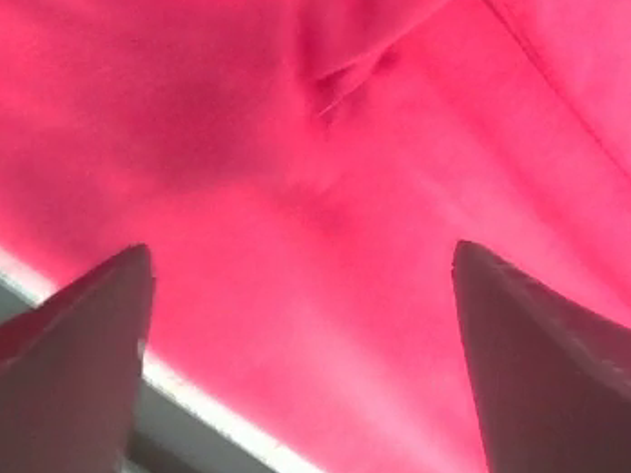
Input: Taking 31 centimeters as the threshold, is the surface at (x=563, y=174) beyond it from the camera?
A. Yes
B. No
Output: B
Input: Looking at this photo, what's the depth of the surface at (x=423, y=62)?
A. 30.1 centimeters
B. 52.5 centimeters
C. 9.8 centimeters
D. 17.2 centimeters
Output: D
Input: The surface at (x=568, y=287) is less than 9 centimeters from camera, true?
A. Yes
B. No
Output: B
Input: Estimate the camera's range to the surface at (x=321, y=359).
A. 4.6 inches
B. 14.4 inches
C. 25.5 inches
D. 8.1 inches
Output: D
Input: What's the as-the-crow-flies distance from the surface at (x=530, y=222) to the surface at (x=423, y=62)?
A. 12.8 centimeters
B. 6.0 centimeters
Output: B
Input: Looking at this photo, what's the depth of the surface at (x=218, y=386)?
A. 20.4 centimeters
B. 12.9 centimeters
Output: A
